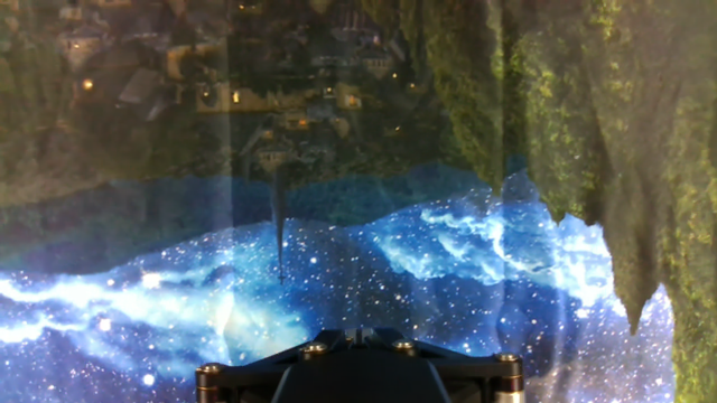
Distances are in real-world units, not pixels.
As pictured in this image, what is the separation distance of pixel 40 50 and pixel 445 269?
333mm

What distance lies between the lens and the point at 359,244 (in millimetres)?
379

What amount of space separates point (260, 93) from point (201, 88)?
1.68 inches

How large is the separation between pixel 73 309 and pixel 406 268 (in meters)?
0.249

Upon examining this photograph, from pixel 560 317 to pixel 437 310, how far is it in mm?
94

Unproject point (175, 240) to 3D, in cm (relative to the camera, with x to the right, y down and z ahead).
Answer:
(-13.9, 2.3, 37.4)

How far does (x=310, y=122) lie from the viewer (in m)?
0.371

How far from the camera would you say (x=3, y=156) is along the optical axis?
0.366m

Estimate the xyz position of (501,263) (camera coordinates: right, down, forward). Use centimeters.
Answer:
(10.5, 4.1, 38.3)

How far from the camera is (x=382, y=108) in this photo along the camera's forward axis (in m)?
0.372

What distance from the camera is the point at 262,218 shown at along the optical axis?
375 millimetres

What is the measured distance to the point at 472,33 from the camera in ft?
1.216

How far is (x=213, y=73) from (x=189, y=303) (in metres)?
0.170

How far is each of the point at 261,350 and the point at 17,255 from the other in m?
0.192

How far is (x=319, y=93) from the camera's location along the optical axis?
370 mm

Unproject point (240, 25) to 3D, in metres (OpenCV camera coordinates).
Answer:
(-0.088, -0.132, 0.365)

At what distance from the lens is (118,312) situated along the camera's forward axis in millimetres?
376

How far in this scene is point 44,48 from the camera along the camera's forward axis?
36.1 centimetres
